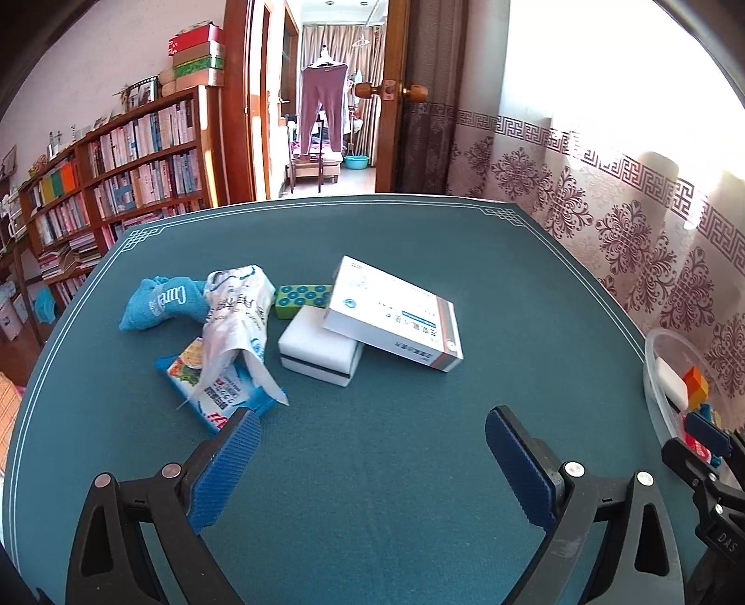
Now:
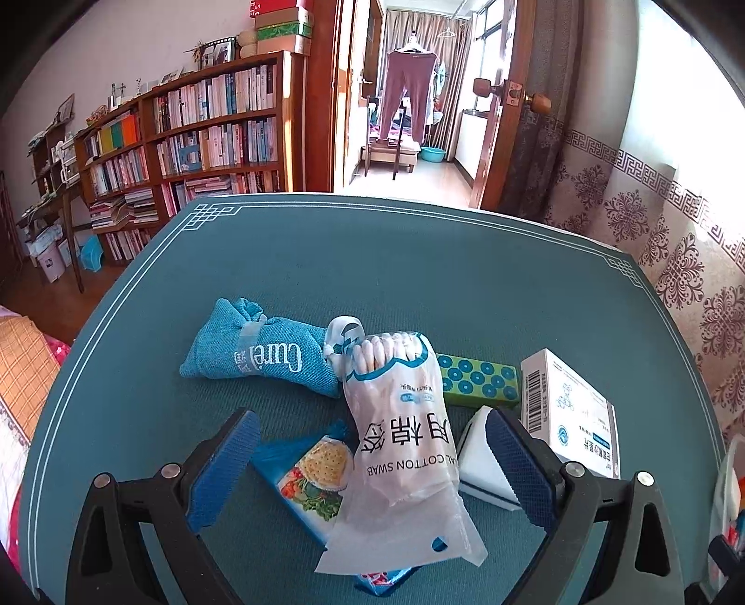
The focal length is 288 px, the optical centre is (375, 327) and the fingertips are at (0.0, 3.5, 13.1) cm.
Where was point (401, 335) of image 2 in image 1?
[241, 267]
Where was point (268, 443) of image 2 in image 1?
[171, 357]
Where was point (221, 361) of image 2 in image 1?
[142, 309]
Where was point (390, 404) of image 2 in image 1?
[221, 296]
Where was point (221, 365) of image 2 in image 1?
[142, 312]
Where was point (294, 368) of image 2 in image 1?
[181, 301]
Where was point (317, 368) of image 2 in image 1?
[195, 299]
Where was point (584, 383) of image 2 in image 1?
[397, 279]
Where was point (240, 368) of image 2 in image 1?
[153, 312]
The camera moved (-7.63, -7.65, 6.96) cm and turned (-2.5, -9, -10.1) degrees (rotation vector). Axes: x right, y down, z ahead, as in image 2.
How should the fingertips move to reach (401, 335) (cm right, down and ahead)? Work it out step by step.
In image 1: (241, 267)
Lens distortion: too large to triangulate
Estimated depth ≈ 15.0 cm
Right of the camera = (x − centre x) × depth / focal length = (401 − 375) × 15.0 / 288 = 1.4 cm
Down from the camera = (y − centre y) × depth / focal length = (335 − 327) × 15.0 / 288 = 0.4 cm
Offset = (right, down, depth) − fingertips = (1.4, 0.4, 15.0) − (0.0, 3.5, 13.1) = (1.4, -3.1, 1.9) cm
Between the fingers? no
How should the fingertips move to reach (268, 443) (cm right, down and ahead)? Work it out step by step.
In image 1: (171, 357)
Lens distortion: too large to triangulate
Estimated depth ≈ 14.6 cm
Right of the camera ≈ -6.1 cm
Down from the camera ≈ 6.6 cm
Offset = (right, down, depth) − fingertips = (-6.1, 6.6, 14.6) − (0.0, 3.5, 13.1) = (-6.1, 3.1, 1.5) cm
Between the fingers? no
